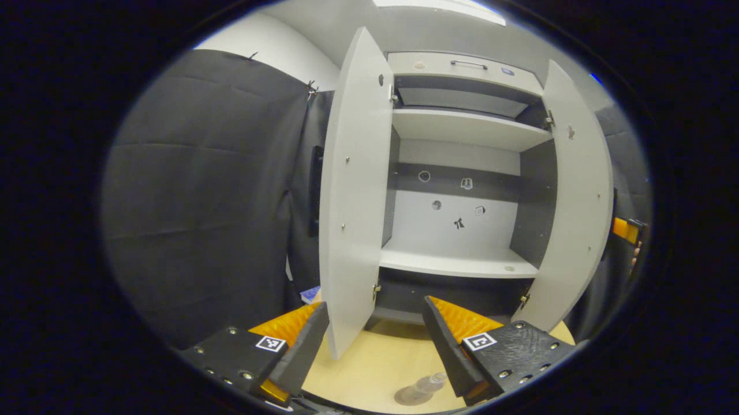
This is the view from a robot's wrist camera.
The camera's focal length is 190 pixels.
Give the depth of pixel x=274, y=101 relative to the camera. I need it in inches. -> about 32.4 in
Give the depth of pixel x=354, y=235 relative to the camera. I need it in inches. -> about 11.3 in
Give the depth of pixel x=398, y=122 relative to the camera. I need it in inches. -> about 20.4 in
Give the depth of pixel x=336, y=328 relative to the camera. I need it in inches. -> about 9.8 in
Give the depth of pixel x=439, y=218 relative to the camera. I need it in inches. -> about 27.1 in
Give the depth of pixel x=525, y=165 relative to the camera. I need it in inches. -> about 19.6 in
